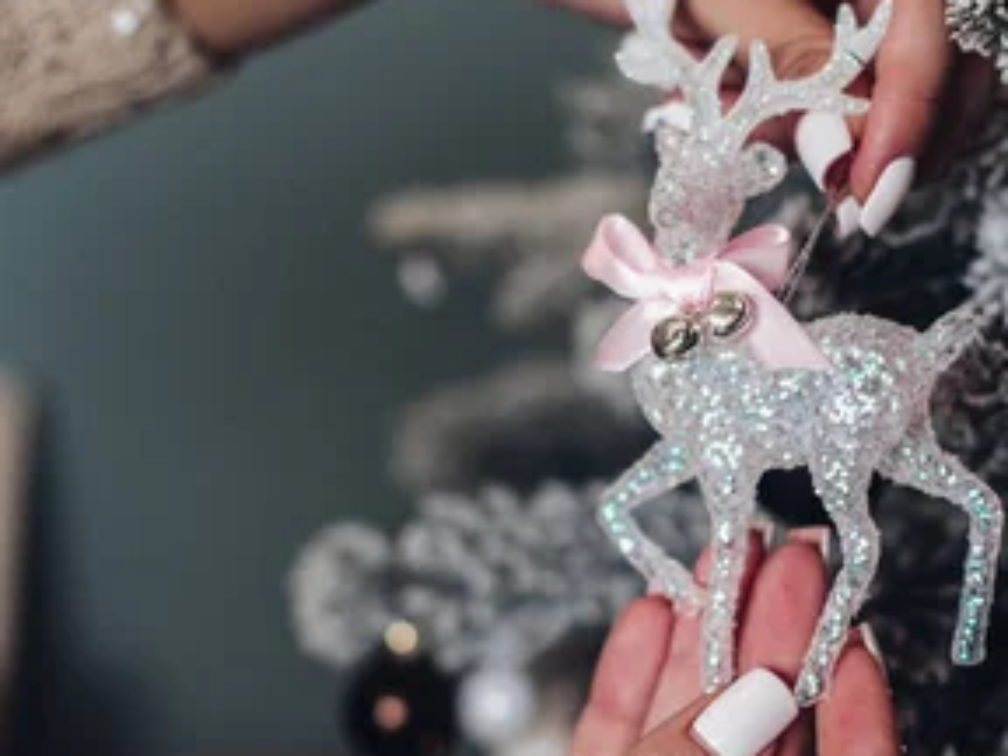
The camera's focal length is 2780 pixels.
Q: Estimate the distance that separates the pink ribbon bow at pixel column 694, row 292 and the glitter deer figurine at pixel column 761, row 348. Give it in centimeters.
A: Around 1.8cm.
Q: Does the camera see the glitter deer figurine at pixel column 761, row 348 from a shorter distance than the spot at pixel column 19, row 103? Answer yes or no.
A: Yes.
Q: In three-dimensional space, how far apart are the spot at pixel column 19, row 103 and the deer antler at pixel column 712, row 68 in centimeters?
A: Around 23.1cm.
